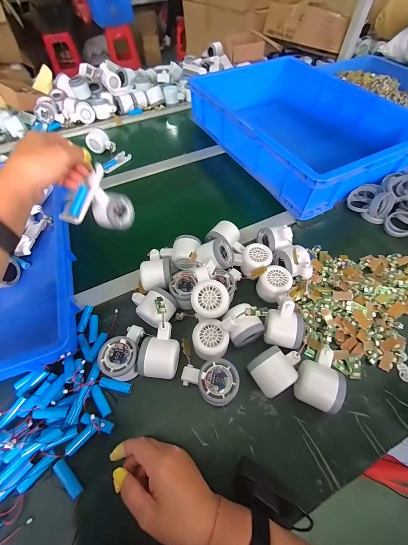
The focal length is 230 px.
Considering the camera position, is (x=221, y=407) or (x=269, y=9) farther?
(x=269, y=9)

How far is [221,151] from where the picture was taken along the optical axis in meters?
0.718

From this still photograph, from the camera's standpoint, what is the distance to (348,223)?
545 millimetres

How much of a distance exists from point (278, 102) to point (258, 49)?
325 mm

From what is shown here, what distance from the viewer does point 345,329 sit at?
0.397m

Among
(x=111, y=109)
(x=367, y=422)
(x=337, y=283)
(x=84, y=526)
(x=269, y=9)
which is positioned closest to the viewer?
(x=84, y=526)

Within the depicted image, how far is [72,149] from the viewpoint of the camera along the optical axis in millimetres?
303

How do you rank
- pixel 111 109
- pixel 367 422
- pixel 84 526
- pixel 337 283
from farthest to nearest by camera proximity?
pixel 111 109 > pixel 337 283 > pixel 367 422 > pixel 84 526

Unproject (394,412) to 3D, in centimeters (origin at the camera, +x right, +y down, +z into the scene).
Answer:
(28.6, 20.9, 34.7)

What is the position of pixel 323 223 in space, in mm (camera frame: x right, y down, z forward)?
(281, -115, 543)

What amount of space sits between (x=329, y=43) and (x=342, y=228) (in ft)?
3.288

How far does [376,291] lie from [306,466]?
0.310 metres

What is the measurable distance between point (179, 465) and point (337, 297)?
35.9 centimetres

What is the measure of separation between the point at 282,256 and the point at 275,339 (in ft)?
0.546

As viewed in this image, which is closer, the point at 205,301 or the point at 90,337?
the point at 205,301

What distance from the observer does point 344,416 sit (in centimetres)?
34.6

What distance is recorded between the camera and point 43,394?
347mm

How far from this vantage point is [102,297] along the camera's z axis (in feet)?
1.524

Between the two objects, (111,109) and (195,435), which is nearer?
(195,435)

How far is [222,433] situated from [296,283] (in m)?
0.293

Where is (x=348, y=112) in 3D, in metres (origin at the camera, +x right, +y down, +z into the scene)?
(0.434, -0.479, 0.694)

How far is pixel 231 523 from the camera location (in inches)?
9.59

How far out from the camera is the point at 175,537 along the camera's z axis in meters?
0.232
